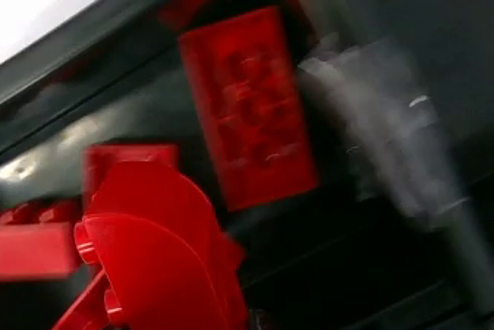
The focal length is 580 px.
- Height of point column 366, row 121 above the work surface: 8.6 cm
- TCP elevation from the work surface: 9.6 cm
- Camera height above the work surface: 23.6 cm
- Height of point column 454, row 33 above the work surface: 0.0 cm
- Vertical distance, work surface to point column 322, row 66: 8.4 cm
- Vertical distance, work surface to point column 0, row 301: 2.8 cm
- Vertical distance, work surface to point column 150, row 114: 0.0 cm
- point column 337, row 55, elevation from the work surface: 8.5 cm
